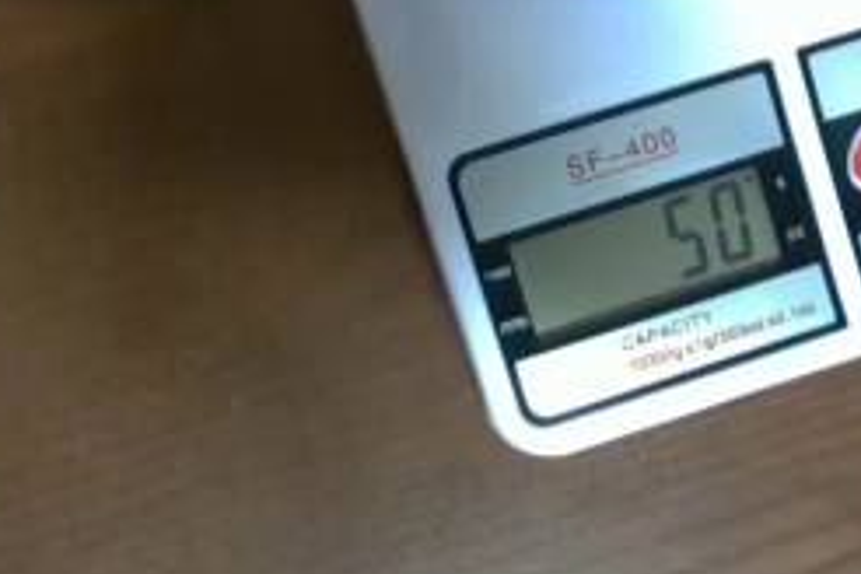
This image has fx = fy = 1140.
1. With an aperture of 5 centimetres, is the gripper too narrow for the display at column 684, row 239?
No
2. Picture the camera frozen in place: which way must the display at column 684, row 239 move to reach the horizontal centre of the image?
Left
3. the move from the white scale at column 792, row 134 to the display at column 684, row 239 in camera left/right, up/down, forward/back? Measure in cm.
Left by 2.2 centimetres / down by 2.1 centimetres / back by 0.1 centimetres
